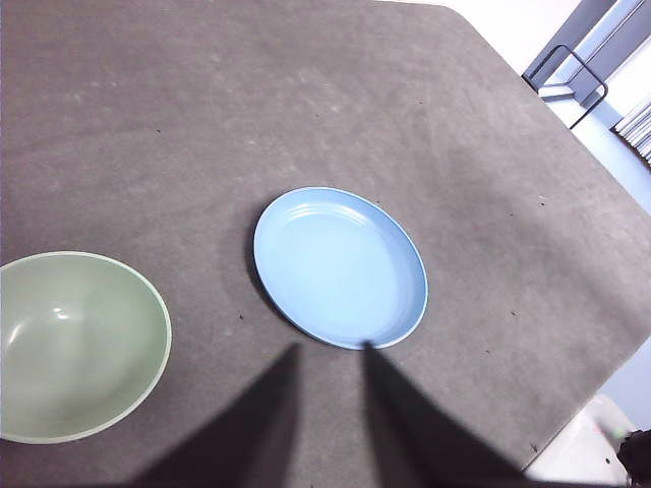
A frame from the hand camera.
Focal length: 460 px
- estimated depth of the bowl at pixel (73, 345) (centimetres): 36
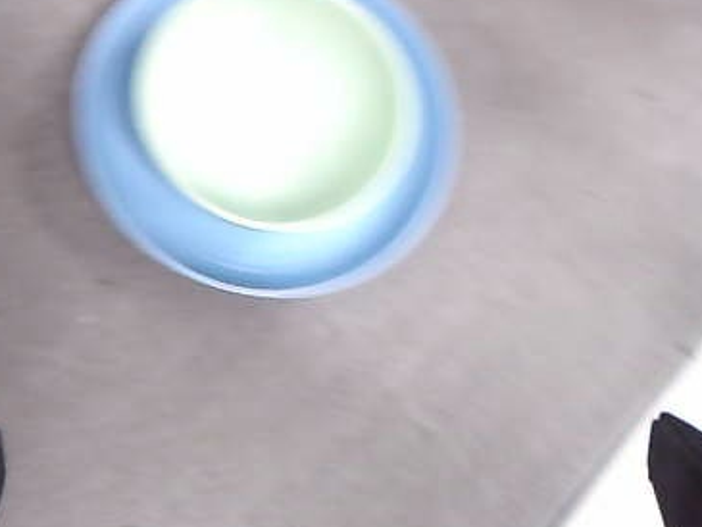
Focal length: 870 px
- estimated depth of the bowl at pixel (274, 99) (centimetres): 49
